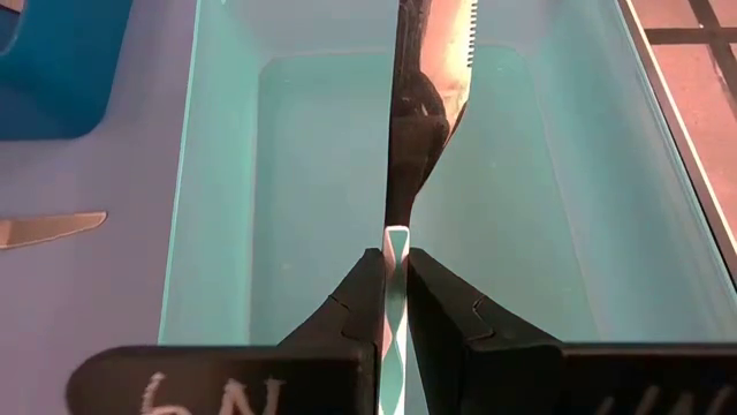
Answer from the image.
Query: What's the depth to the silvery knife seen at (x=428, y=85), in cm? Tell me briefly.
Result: Along the camera's viewing axis, the silvery knife seen at (x=428, y=85) is 9.9 centimetres out.
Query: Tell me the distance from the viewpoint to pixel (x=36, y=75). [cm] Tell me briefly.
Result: Relative to the camera, pixel (x=36, y=75) sits at a depth of 17.3 centimetres.
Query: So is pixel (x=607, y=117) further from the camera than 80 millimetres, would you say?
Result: Yes.
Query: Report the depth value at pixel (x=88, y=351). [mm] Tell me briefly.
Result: The z-distance from the camera to pixel (x=88, y=351) is 178 millimetres.
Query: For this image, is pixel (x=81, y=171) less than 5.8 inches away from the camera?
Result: No.
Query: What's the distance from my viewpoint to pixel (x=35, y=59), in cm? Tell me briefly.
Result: Pixel (x=35, y=59) appears at a camera distance of 17.0 centimetres.
